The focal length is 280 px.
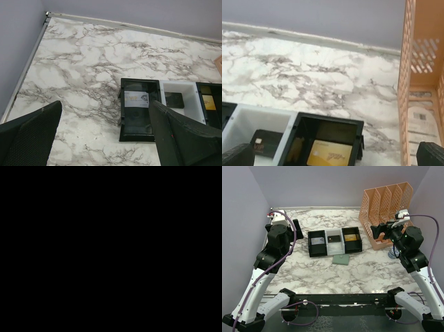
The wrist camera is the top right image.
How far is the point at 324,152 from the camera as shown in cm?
52.2

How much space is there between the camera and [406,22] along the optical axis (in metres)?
0.450

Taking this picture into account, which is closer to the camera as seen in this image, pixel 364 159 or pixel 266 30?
pixel 364 159

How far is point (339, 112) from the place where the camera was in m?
0.588

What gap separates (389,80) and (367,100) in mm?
75

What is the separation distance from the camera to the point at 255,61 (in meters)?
0.730

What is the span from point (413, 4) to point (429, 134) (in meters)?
0.255

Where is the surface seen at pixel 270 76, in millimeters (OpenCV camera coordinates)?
(-148, -13, 685)

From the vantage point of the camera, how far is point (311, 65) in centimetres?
69.6

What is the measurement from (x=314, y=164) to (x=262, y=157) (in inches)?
4.12

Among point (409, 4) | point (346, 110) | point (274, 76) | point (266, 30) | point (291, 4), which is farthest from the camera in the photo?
point (266, 30)

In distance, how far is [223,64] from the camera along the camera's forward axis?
73.7cm

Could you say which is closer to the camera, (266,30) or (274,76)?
(274,76)

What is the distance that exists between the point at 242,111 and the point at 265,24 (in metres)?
0.365

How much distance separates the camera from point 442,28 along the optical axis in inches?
18.83

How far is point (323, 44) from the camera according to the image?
741 millimetres

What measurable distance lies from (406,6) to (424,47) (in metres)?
0.105

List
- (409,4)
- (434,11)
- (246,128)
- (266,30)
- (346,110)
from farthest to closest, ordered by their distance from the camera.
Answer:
1. (266,30)
2. (346,110)
3. (246,128)
4. (434,11)
5. (409,4)

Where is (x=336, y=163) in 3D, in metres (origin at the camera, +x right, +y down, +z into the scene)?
(0.007, 0.148, 0.504)

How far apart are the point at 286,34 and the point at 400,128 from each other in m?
0.423

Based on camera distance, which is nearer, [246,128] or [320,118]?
[320,118]

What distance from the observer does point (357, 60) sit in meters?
0.688

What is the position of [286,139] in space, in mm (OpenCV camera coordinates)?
(-77, 95, 468)
